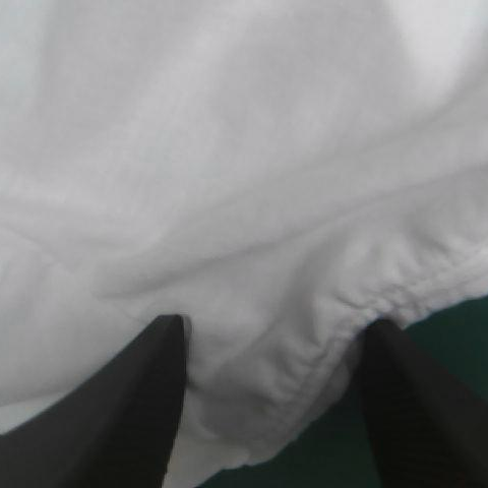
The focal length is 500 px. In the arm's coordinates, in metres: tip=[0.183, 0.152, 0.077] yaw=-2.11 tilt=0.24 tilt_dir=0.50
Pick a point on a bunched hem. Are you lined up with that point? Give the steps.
Bunched hem: at (390, 295)
Where the gripper would land: (273, 352)
Error right in the image ~ 0.025 m
Error up in the image ~ 0.020 m
Image right, in the arm's axes = (cos(yaw), sin(yaw)) = (cos(-2.11), sin(-2.11)) = (-0.513, -0.858)
Image up, in the arm's axes = (-sin(yaw), cos(yaw)) = (0.858, -0.513)
Move = error right * image right + error up * image up = 0.025 * (-0.513, -0.858) + 0.020 * (0.858, -0.513) = (0.004, -0.032) m
New position = tip + move = (0.183, 0.152) + (0.004, -0.032) = (0.187, 0.120) m
Length of the move = sqrt(0.004**2 + (-0.032)**2) = 0.032 m
Lined up (within 0.02 m)? 0.032 >= 0.02, so no
